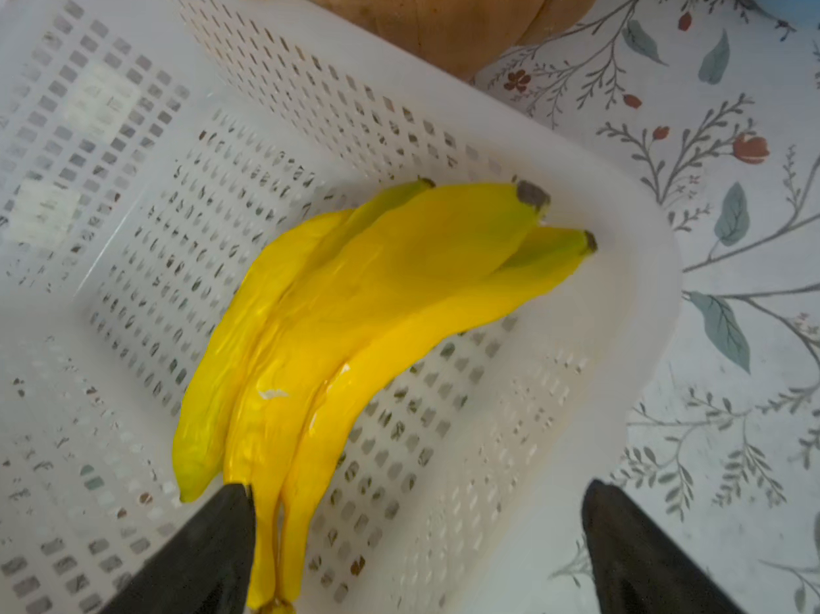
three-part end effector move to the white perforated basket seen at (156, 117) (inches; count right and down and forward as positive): (-7, -1, +10)
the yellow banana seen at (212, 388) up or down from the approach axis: down
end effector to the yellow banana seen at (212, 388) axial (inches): 4
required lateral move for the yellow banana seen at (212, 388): left
